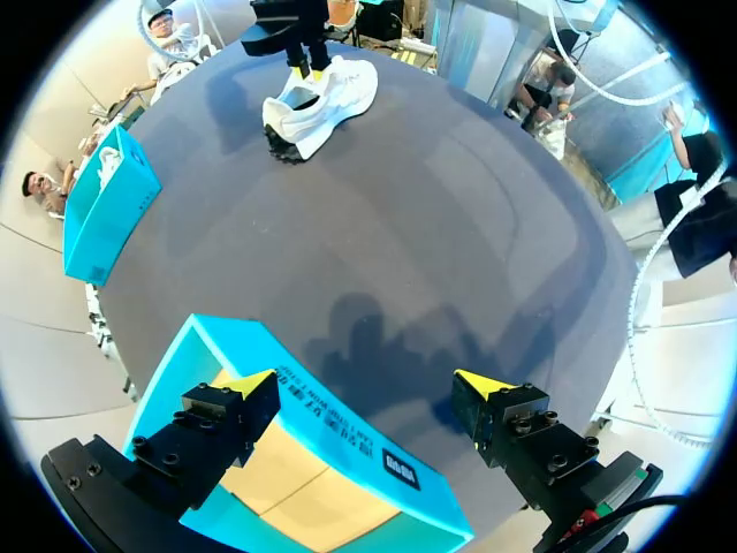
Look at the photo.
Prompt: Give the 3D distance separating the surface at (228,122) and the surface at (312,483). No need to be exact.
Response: 72 centimeters

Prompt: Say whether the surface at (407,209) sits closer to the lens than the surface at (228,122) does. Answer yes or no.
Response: Yes

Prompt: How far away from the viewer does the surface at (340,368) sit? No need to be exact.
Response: 30 centimeters

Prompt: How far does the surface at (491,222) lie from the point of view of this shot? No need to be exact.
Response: 34 centimeters

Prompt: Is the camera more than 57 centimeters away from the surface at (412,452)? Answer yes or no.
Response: No

